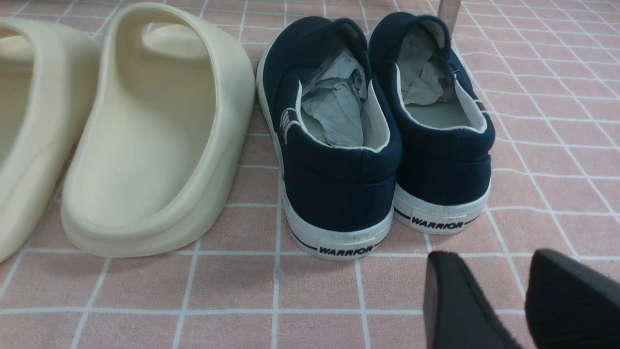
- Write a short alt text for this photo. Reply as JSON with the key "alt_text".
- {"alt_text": "A pair of navy shoes stuffed with paper beside cream slip-on footwear, with dark gripper fingers at the lower right"}
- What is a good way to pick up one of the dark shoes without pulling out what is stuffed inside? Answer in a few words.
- Grip the heel from outside, opening up
- What is the distance between the camera and the shoes at (348, 180)? A rough figure will do.
- 24 centimetres
- How far does the surface at (262, 145) lie from the point of view of this shot? A rough figure will do.
- 35 centimetres
- Could you estimate how far the side logo at (286, 118) is from the camera? A rough figure will do.
- 27 centimetres
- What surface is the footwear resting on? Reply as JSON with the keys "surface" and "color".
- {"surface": "tiles", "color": "pink"}
- which one closer to camera, the surface at (404, 151) or the surface at (487, 99)?
- the surface at (404, 151)
